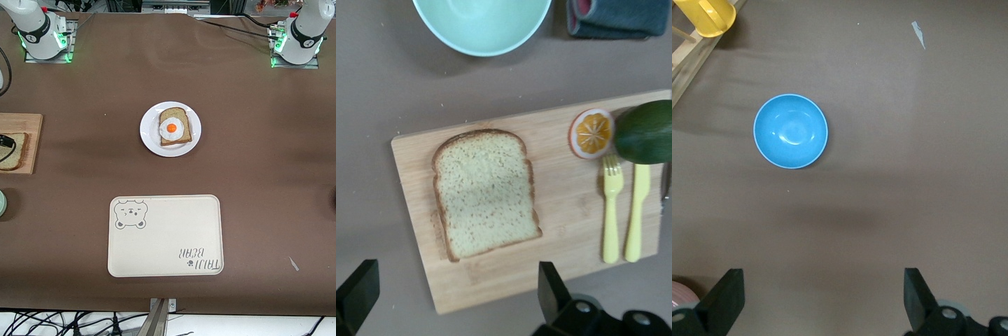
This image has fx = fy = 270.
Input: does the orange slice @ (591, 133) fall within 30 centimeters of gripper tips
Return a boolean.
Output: true
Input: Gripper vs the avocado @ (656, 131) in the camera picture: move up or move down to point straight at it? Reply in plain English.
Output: It has to go up to point at the avocado @ (656, 131).
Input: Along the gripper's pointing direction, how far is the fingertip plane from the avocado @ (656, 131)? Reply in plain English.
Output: 11.1 centimeters from the fingertips.
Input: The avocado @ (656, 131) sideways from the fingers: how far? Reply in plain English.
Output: That's 18.7 centimeters to the right.
